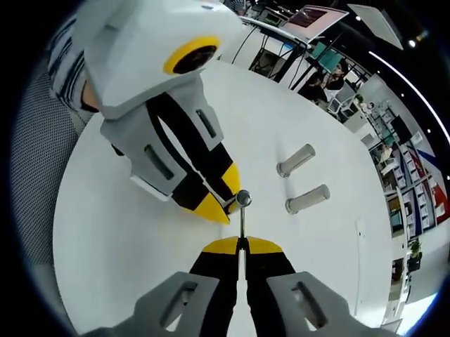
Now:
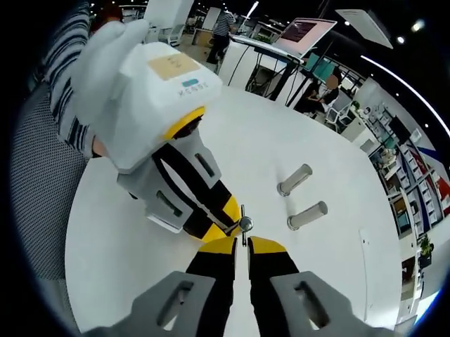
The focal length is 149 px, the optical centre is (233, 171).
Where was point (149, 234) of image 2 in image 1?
[139, 210]
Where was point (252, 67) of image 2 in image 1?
[256, 50]
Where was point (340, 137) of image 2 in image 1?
[342, 127]
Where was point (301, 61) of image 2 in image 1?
[309, 46]
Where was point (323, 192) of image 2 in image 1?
[324, 176]
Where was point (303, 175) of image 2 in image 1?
[305, 156]
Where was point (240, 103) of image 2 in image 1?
[243, 81]
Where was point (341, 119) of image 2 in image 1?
[343, 111]
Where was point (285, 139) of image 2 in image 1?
[287, 120]
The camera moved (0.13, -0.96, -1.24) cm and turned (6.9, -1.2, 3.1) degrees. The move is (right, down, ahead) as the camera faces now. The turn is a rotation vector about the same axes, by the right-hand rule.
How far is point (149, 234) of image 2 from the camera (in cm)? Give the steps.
Match in image 1: (139, 210)
Lens distortion: too large to triangulate
Depth ~ 13.7 cm
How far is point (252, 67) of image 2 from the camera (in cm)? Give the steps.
Match in image 1: (256, 50)
Lens distortion: too large to triangulate
Depth ~ 148.6 cm
